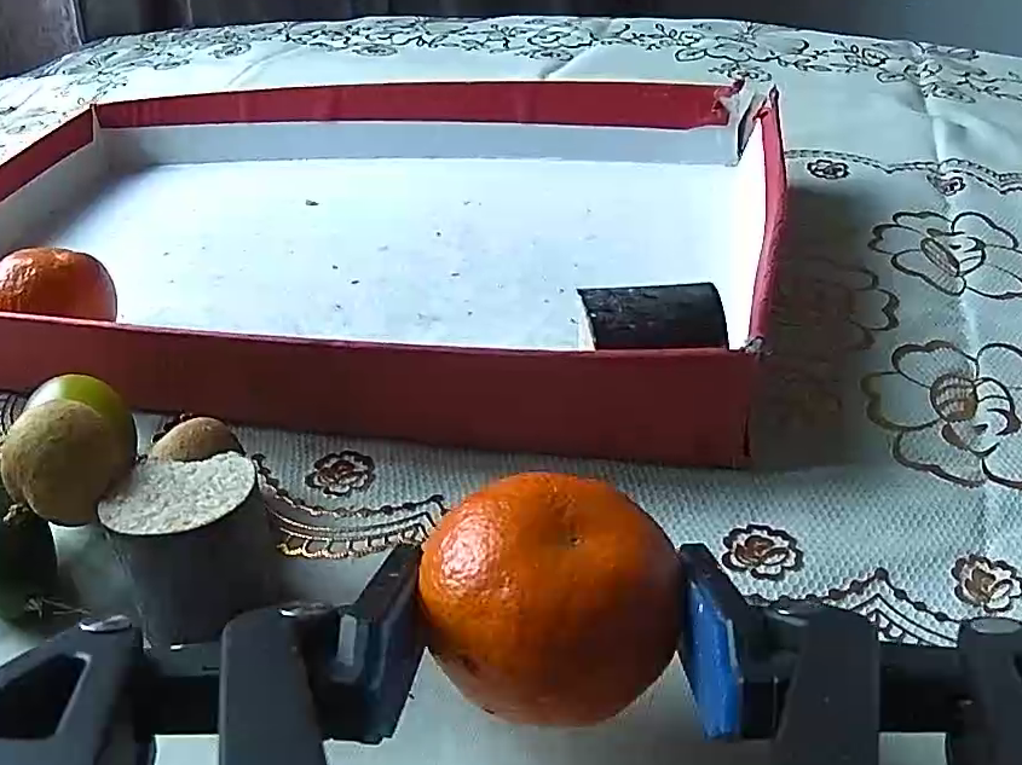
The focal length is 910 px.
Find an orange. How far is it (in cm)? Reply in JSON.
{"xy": [547, 583], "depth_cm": 11.3}
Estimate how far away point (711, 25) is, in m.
0.58
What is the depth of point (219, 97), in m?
0.39
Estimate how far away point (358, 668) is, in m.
0.09
